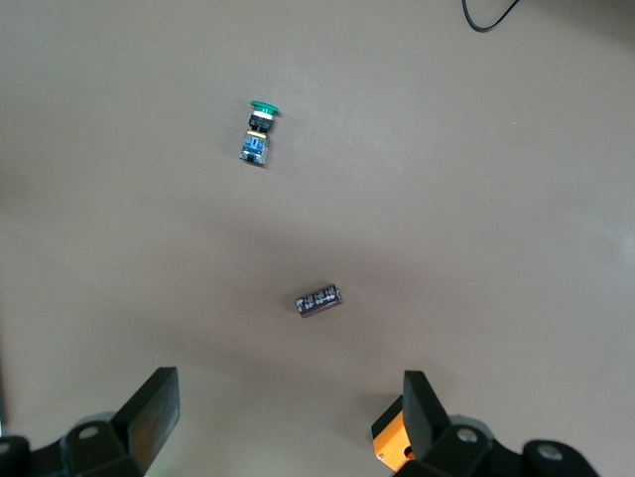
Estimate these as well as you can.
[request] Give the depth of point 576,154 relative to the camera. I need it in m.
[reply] 0.532 meters
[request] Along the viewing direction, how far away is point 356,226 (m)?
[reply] 0.553 meters
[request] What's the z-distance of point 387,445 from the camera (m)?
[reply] 0.545 meters
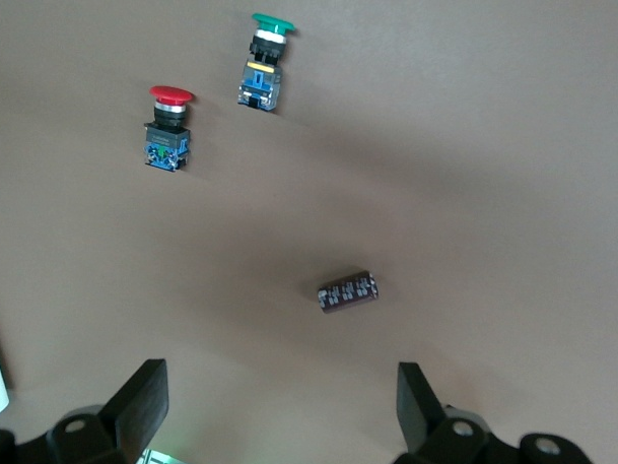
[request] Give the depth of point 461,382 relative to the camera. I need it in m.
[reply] 0.473 meters
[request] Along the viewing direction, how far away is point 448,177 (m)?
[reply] 0.387 meters
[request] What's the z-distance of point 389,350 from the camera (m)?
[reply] 0.472 meters
